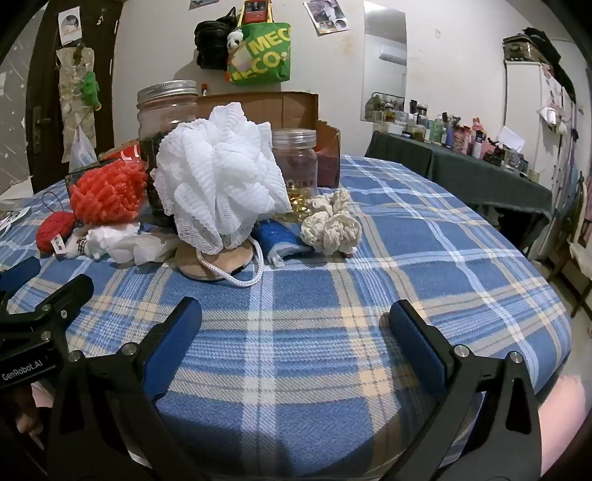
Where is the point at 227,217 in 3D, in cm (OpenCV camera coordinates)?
(-3.8, -1.0, 12.5)

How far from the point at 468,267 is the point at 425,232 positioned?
5.3 centimetres

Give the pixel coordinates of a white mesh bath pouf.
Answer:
[218,181]

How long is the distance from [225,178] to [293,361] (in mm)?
99

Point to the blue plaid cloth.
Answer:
(333,296)

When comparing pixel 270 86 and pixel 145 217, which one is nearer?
pixel 145 217

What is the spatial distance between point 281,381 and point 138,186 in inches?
6.59

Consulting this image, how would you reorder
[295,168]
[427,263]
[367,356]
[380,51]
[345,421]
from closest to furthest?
1. [345,421]
2. [367,356]
3. [427,263]
4. [295,168]
5. [380,51]

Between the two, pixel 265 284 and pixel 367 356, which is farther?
pixel 265 284

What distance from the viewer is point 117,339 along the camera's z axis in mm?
83

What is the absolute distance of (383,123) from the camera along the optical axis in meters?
1.194

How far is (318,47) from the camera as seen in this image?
3.284ft

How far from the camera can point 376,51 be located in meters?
0.992

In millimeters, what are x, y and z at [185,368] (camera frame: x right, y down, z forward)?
(-47, 57, 78)

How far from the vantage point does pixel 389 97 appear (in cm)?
114.8

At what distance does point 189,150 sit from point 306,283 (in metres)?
0.103

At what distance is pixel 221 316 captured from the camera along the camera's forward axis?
0.351 feet

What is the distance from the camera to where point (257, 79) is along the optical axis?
99.0 centimetres

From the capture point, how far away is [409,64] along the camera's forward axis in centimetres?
101.4
